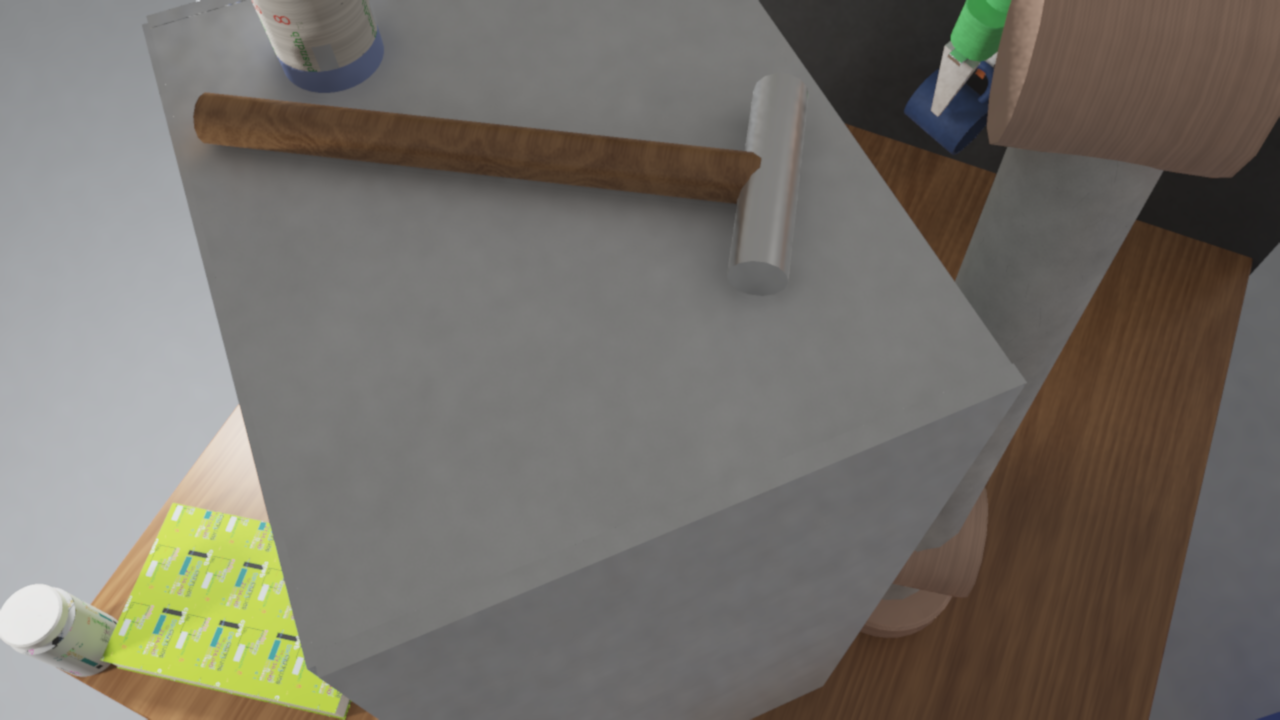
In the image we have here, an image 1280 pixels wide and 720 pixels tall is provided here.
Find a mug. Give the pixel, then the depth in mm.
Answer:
(953, 114), 1127 mm

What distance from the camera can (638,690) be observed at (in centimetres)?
63.5

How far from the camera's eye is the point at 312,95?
1.697ft

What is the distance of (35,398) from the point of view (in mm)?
1951

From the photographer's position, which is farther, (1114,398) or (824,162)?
(1114,398)

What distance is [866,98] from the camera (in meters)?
1.281

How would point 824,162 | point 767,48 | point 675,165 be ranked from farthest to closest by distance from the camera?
point 767,48 → point 824,162 → point 675,165

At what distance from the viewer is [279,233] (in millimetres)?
475

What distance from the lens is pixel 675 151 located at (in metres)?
0.461

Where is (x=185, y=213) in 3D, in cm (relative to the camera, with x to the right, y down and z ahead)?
(-97.7, -31.5, 216.2)

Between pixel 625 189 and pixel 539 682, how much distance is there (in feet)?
0.830

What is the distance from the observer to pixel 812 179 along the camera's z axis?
1.585ft

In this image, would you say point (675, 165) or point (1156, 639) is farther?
point (1156, 639)

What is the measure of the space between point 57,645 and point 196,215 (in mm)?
638

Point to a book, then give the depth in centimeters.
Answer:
(218, 615), 99.7 centimeters

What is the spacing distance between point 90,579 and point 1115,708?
1638 mm

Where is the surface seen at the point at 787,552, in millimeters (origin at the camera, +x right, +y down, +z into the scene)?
(73, 96, 500)

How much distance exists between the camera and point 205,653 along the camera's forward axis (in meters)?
0.980

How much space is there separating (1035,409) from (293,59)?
2.950ft
